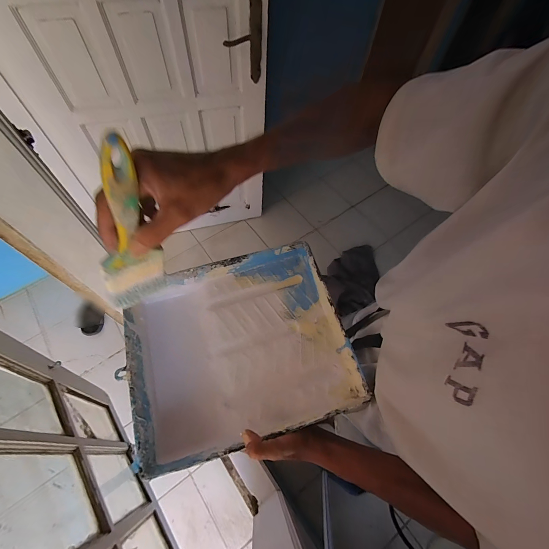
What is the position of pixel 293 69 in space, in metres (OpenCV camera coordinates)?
(0.070, -0.786, 1.077)

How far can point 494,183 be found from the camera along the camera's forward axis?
0.236m

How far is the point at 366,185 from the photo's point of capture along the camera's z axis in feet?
5.924

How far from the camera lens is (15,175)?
34.6 centimetres

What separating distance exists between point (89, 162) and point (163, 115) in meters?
0.401

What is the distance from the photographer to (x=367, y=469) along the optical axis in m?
0.387

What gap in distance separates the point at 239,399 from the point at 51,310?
1605 millimetres

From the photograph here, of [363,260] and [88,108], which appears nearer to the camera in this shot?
[88,108]

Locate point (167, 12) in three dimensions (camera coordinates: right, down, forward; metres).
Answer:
(-0.339, -0.825, 0.874)

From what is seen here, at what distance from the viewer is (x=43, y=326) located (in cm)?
148.5

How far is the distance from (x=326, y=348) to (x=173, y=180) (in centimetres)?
36.6

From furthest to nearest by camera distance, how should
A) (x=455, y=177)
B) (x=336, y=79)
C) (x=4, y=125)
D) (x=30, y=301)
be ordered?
(x=30, y=301) > (x=336, y=79) > (x=4, y=125) > (x=455, y=177)

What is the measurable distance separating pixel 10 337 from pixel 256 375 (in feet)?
5.770

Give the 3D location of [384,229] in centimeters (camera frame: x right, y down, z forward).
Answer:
(72.8, -30.2, 189.6)

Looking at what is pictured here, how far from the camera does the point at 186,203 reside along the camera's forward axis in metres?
0.252

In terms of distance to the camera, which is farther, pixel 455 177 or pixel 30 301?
pixel 30 301

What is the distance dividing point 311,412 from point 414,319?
9.05 inches

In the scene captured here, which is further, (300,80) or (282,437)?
(300,80)

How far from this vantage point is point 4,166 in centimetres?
33.1

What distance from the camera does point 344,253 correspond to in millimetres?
1701

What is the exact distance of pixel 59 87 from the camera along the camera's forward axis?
0.952 m

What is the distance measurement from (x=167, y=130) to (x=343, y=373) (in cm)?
121.1

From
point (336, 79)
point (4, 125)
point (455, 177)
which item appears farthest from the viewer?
point (336, 79)
